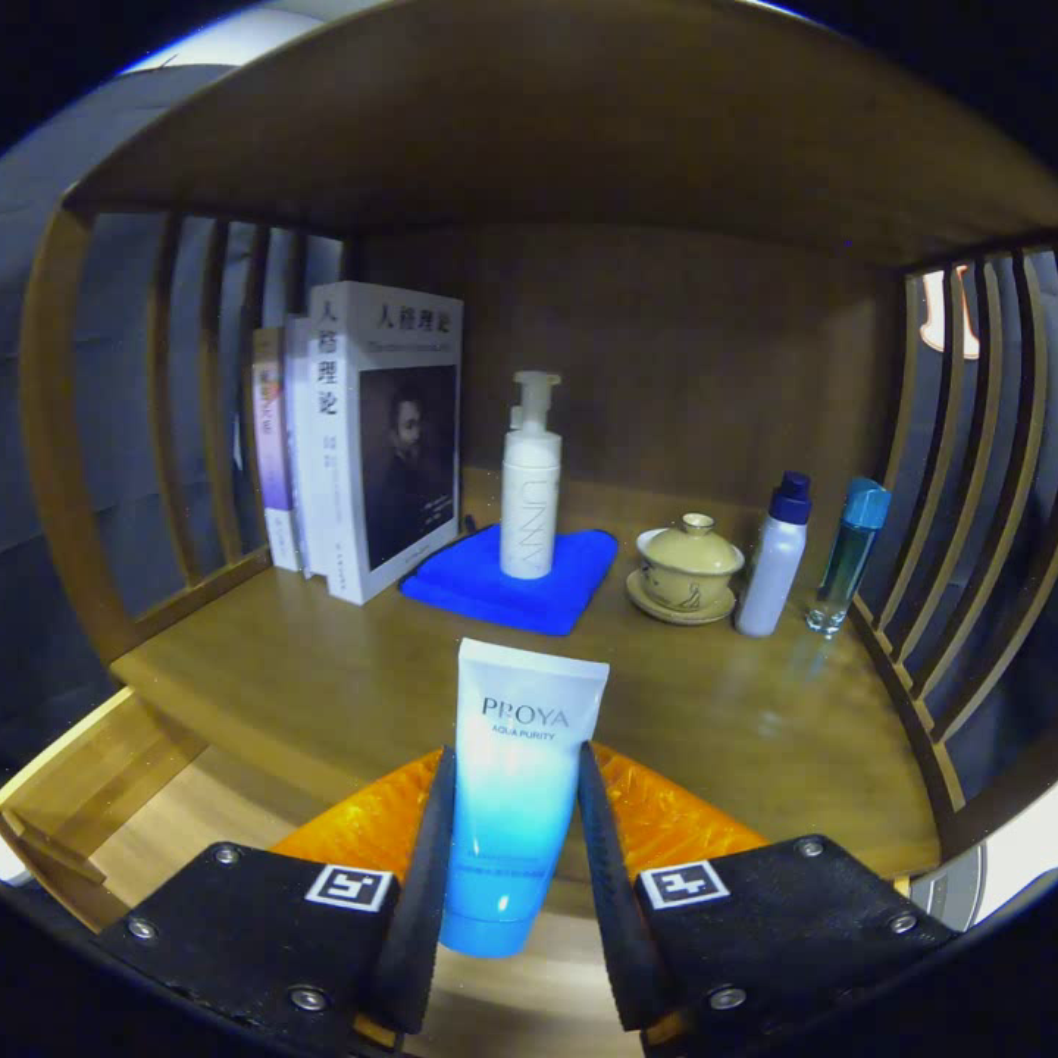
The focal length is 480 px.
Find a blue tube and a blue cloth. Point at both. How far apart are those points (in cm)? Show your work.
Blue tube: at (509, 805), depth ≈ 11.1 cm
Blue cloth: at (457, 582), depth ≈ 36.6 cm
Gap in the image plane ≈ 6.4 cm
Depth gap = 36.6 - 11.1 = 25.5 cm
Total distance = √(gap in the image plane² + depth gap²) = √(6.4² + 25.5²) = 26.3 cm
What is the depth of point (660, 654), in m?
0.315
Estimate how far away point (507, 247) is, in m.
0.361
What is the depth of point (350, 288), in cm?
25.8
